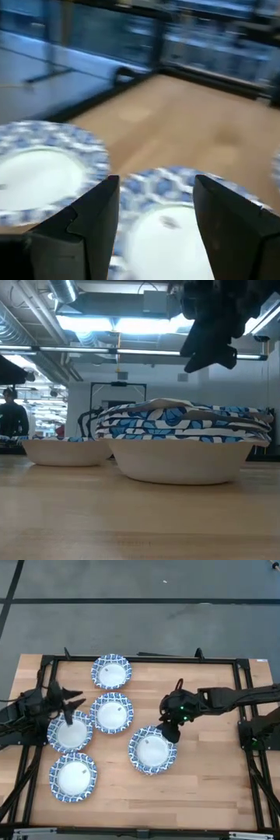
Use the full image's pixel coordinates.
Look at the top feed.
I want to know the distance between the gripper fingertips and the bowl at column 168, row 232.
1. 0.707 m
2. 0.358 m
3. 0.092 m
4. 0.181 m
4.
